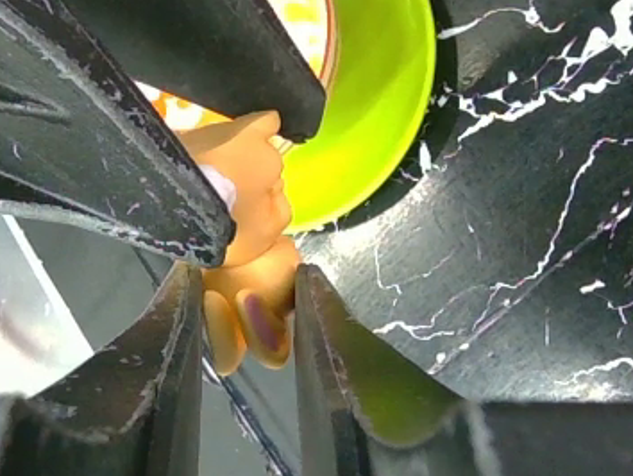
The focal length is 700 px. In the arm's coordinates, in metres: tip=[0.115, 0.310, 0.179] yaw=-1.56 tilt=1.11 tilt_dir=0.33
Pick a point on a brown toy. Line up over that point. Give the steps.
Brown toy: pixel (249, 296)
Where the gripper would land: (250, 277)
Offset right in the image ≈ 0.005 m
Offset up in the image ≈ -0.003 m
Image right, in the arm's axes = (cos(yaw), sin(yaw)) = (cos(-1.56), sin(-1.56)) = (0.011, -1.000)
Image up, in the arm's axes = (-sin(yaw), cos(yaw)) = (1.000, 0.011)
Move = offset right × image right + offset up × image up = 0.005 × (0.011, -1.000) + (-0.003) × (1.000, 0.011) = (-0.003, -0.005) m
Target = tip + move = (0.115, 0.310) + (-0.003, -0.005) = (0.112, 0.305) m
Distance to move = √((-0.003)² + (-0.005)²) = 0.006 m
Lined up to begin with (within 0.02 m)? 0.006 < 0.02, so yes
